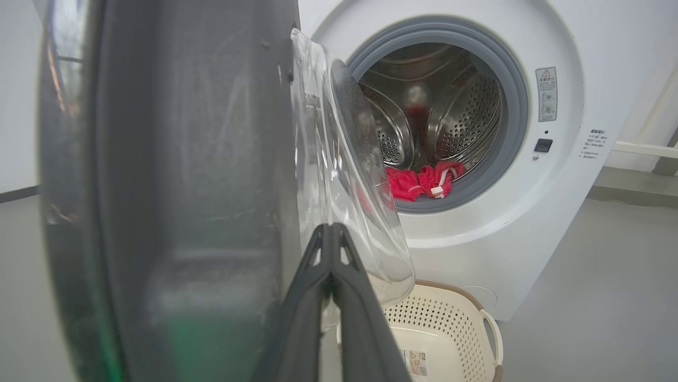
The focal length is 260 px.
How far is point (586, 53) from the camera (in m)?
0.325
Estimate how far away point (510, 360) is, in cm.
54.3
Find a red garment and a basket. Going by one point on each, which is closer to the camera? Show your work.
Red garment: at (406, 189), depth ~ 53.7 cm
Basket: at (436, 324), depth ~ 59.5 cm
Depths: 53.7 < 59.5
Answer: red garment
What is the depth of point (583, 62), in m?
0.330
